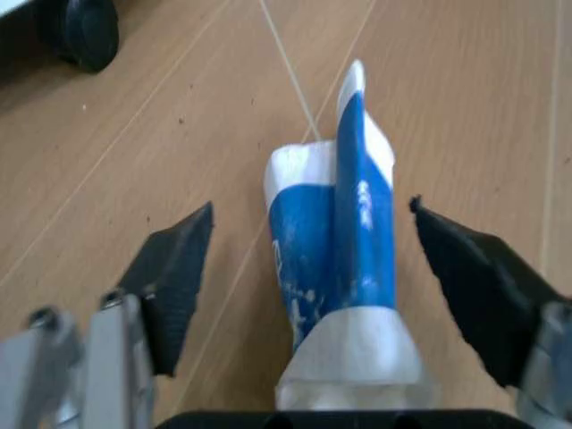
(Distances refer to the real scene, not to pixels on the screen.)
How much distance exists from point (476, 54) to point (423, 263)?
157 mm

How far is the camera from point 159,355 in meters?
0.080

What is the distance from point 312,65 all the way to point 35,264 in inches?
9.36

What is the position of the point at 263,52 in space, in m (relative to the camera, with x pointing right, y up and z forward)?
(-0.019, 0.114, 0.268)

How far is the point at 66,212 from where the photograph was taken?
0.698ft

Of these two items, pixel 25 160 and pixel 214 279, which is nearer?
pixel 214 279

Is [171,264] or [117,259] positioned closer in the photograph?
[171,264]

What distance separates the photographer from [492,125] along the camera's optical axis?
19.9 centimetres

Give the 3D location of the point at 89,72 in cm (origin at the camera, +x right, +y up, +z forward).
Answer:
(-19.8, 10.9, 29.0)

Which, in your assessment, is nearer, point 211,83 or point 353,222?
point 353,222

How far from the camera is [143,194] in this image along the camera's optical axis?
0.691ft

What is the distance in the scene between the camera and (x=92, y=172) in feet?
0.745

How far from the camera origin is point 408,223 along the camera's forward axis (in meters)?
0.174

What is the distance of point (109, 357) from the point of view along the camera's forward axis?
2.58 inches

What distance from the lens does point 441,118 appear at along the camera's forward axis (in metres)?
0.207

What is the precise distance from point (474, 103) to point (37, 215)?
13.07 inches

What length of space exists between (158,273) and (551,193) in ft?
0.714
